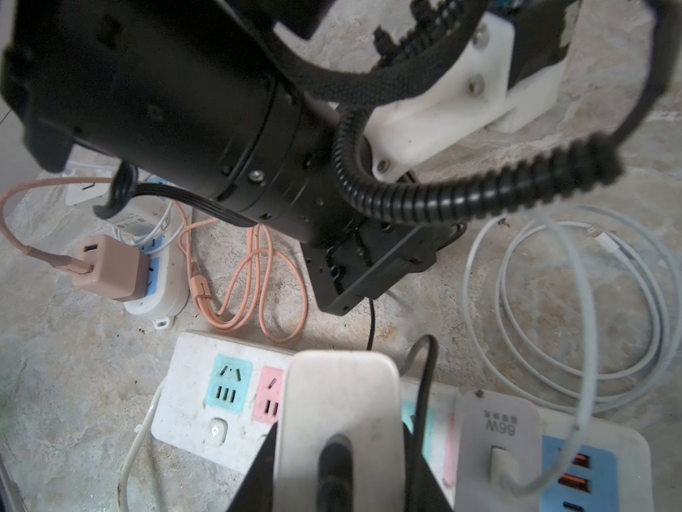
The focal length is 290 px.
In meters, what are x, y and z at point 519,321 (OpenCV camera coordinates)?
(0.120, 0.042, 0.191)

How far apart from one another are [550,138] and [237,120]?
0.791 ft

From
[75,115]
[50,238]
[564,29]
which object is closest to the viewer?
[75,115]

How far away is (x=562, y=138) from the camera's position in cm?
22.3

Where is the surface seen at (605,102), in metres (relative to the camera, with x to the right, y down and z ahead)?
(0.197, -0.106, 0.223)

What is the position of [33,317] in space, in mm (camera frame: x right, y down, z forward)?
(-377, 69, 345)

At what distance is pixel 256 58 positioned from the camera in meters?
0.08

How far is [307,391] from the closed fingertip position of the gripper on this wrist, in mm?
31

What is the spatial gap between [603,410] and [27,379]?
534mm

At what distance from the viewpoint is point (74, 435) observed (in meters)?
0.27

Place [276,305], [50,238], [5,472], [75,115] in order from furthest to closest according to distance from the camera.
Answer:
[50,238], [5,472], [276,305], [75,115]

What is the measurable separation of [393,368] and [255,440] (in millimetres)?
159

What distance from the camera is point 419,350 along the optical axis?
0.20 metres

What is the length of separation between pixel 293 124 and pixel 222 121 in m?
0.02

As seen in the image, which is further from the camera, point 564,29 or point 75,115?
point 564,29

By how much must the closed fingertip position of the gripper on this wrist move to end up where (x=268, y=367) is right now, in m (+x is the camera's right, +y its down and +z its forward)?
(-0.051, 0.018, 0.109)

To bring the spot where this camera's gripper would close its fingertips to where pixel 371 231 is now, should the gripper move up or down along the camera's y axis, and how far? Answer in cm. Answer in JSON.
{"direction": "up", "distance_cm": 6.6}

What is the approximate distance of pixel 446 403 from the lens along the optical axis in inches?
6.31

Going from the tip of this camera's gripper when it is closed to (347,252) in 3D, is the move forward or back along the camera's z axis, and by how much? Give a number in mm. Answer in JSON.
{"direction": "forward", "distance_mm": 43}

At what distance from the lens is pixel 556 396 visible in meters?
0.17

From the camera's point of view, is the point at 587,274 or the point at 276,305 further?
the point at 276,305

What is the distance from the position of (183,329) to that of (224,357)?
0.09 metres

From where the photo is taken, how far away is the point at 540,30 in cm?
10.4

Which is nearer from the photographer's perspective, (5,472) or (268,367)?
(268,367)

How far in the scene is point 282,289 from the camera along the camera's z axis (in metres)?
0.25

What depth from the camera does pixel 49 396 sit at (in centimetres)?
29.6
